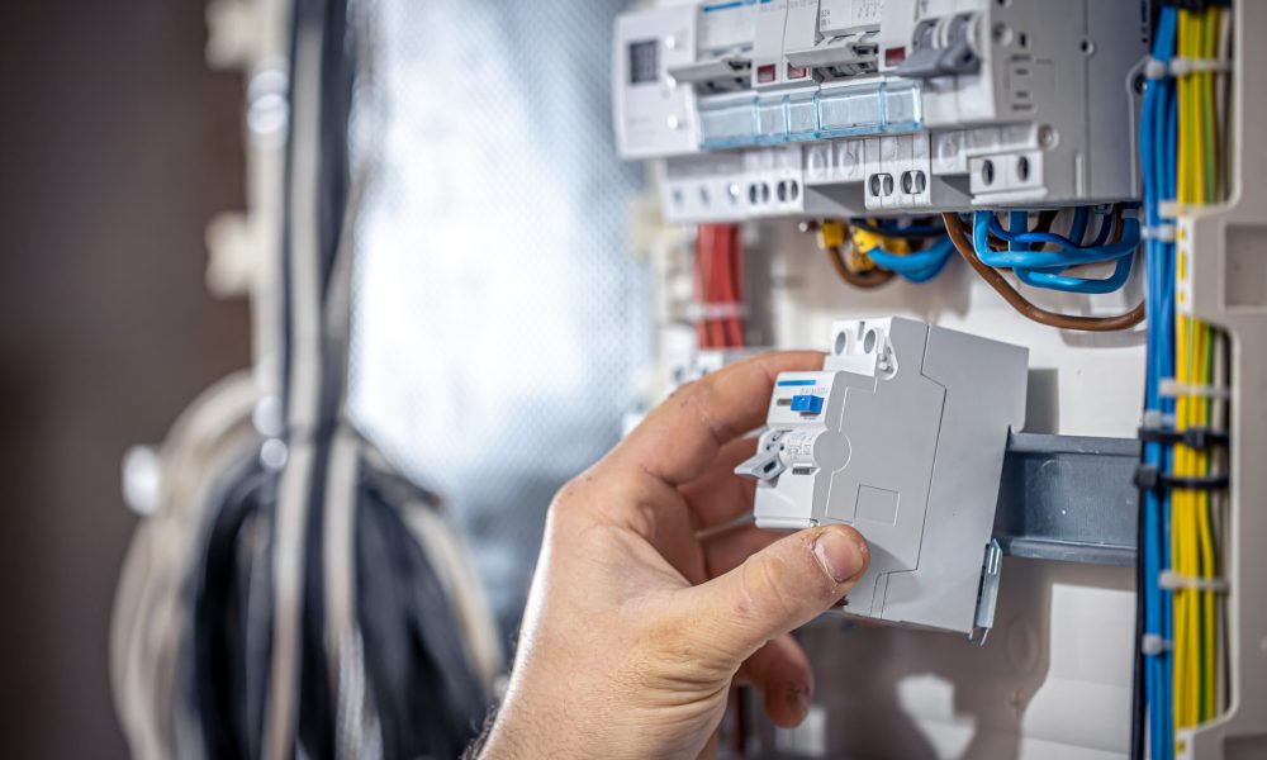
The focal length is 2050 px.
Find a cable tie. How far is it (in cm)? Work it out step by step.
Pixel: (1177, 481)
Edge pixels: (1134, 478), (1229, 484)
Size in the image = sqrt((1229 - 1134)^2 + (484 - 478)^2) = 95 px
Real size ≈ 2.4 cm
Distance = focal length * real size / size in the image = 2050 * 2.4 / 95 = 51.8 cm
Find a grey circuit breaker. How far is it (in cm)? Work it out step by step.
Pixel: (898, 462)
Edge pixels: (873, 321), (929, 627)
Size in the image = sqrt((929 - 873)^2 + (627 - 321)^2) = 311 px
Real size ≈ 8.6 cm
Distance = focal length * real size / size in the image = 2050 * 8.6 / 311 = 56.7 cm
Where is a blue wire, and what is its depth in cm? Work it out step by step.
Pixel: (1057, 260)
Edge pixels: (973, 242), (1132, 261)
Size in the image = sqrt((1132 - 973)^2 + (261 - 242)^2) = 160 px
Real size ≈ 4.5 cm
Distance = focal length * real size / size in the image = 2050 * 4.5 / 160 = 57.7 cm
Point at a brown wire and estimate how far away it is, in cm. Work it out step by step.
Pixel: (1023, 302)
Edge pixels: (942, 218), (1129, 327)
Size in the image = sqrt((1129 - 942)^2 + (327 - 218)^2) = 216 px
Real size ≈ 6.3 cm
Distance = focal length * real size / size in the image = 2050 * 6.3 / 216 = 59.8 cm
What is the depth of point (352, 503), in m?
0.857
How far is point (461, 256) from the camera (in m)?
0.886
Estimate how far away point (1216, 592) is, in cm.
51.8
